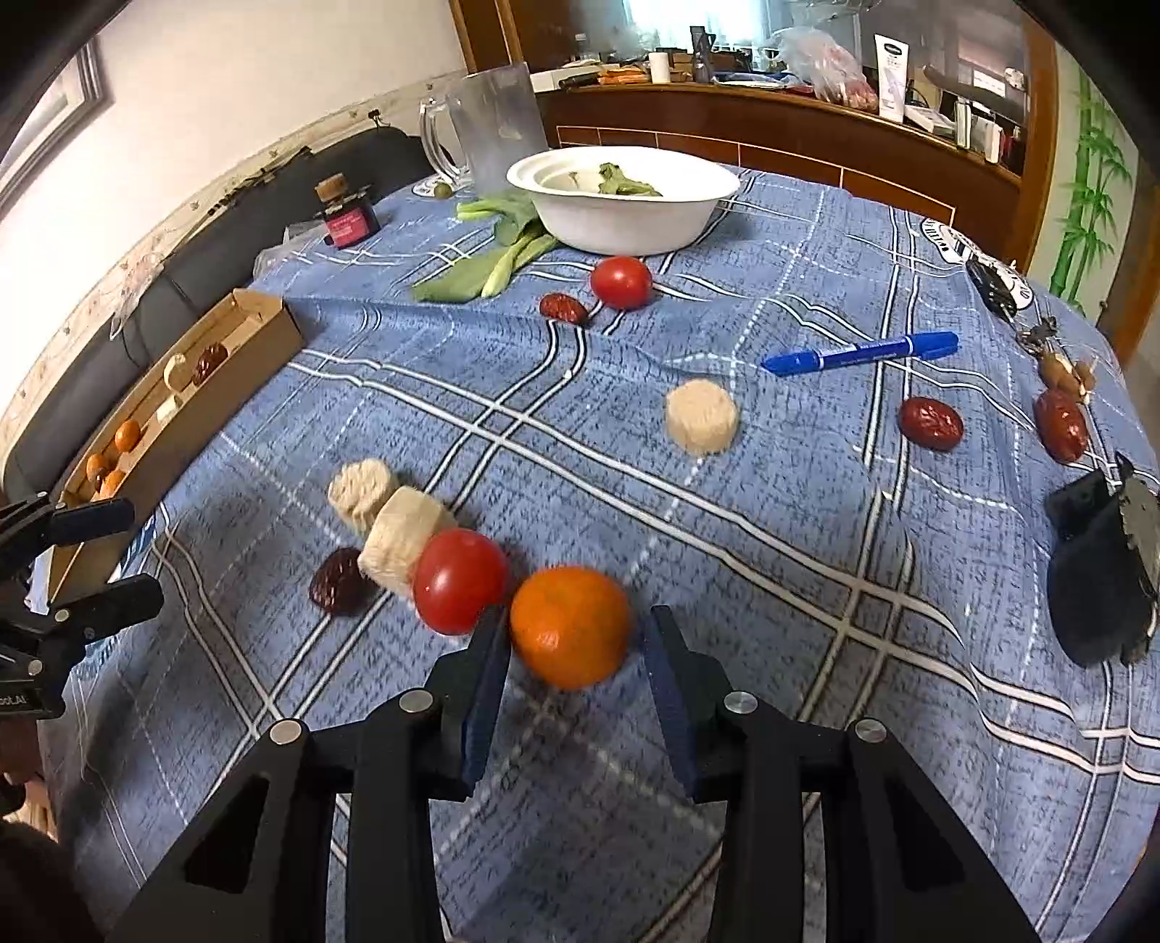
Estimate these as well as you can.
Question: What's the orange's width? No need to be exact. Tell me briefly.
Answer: roughly 32 millimetres

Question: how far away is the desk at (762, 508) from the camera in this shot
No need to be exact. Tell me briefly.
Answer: Roughly 143 millimetres.

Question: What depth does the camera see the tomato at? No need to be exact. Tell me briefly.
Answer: Roughly 119 millimetres from the viewpoint.

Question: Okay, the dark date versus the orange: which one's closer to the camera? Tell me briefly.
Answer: Closer: the orange

